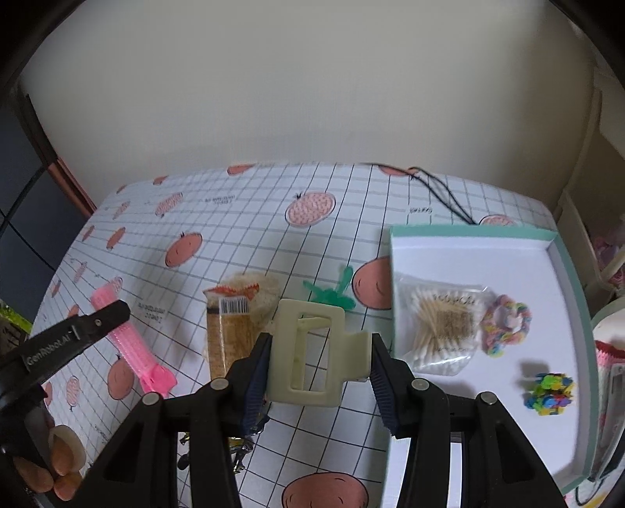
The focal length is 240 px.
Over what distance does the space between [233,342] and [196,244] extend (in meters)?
0.208

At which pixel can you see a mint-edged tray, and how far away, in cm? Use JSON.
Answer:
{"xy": [469, 244], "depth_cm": 22.3}

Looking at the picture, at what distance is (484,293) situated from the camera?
0.191 meters

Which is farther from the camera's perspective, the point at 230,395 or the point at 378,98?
the point at 378,98

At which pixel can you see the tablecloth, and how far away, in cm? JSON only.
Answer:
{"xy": [242, 219], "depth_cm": 32.7}

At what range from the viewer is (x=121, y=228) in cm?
42.7

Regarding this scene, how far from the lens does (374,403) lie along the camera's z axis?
172 mm

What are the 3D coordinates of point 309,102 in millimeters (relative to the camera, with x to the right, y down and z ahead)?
(-13, -301, 341)

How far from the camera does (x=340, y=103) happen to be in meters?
0.328

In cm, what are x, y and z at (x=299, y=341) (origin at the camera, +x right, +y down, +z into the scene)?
(-0.8, 3.2, 11.2)

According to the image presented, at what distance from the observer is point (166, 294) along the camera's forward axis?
28.0 centimetres

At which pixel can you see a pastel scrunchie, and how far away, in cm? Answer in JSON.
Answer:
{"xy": [506, 324], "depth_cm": 15.1}

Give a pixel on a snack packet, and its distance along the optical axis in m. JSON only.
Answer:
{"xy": [229, 328], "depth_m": 0.173}

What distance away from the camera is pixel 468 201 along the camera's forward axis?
0.882ft

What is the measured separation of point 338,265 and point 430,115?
29.5 centimetres

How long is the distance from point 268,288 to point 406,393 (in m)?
0.171

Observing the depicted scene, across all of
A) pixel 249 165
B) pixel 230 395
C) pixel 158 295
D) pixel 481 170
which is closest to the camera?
pixel 230 395

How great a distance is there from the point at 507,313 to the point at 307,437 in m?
0.198

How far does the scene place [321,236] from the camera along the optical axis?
11.02 inches

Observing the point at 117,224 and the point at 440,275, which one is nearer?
the point at 440,275

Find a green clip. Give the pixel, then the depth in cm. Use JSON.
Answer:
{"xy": [332, 293], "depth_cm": 22.4}

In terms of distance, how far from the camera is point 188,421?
0.062 metres
